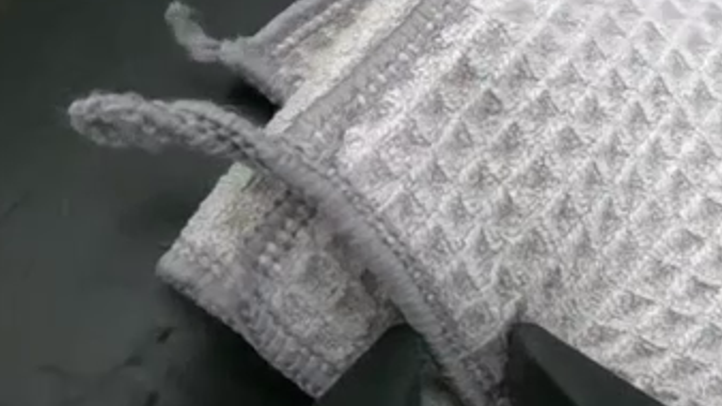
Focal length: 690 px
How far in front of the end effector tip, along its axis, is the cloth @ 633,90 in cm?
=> 3.4cm
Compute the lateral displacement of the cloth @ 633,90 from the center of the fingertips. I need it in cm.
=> right: 3.3cm
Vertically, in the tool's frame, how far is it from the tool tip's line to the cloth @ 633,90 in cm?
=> up: 3.7cm
